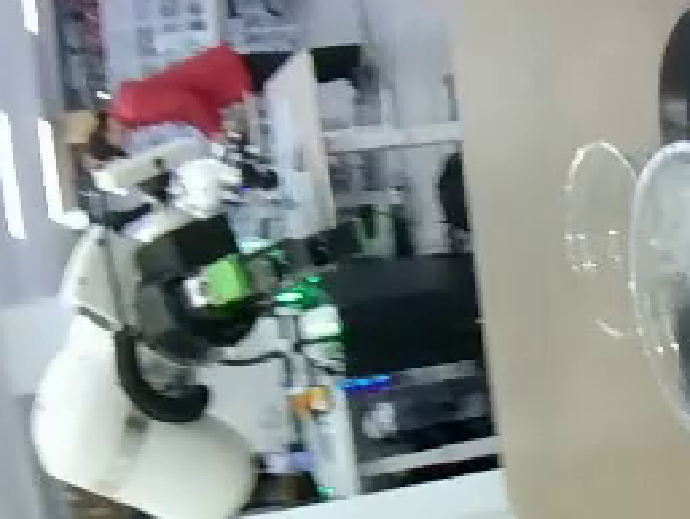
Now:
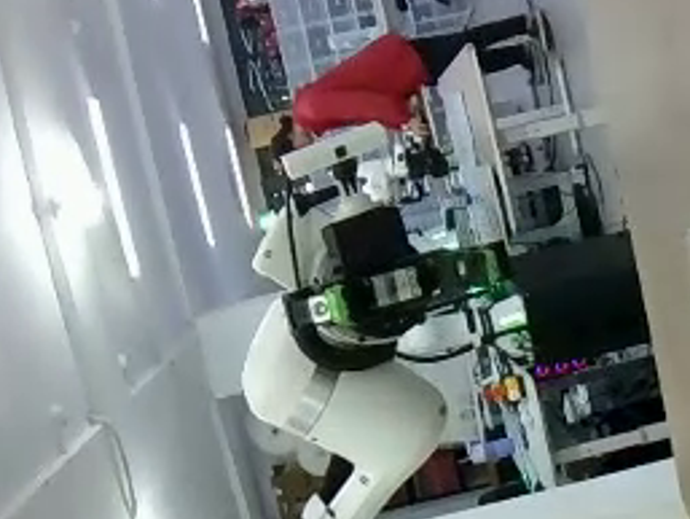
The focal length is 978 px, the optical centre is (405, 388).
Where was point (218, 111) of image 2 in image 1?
[37, 102]
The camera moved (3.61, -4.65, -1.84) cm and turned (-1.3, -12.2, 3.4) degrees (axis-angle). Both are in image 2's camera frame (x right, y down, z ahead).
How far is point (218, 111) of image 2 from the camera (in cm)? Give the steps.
Match in image 1: (37, 102)
Lens distortion: too large to triangulate
Estimated depth ≈ 574.3 cm
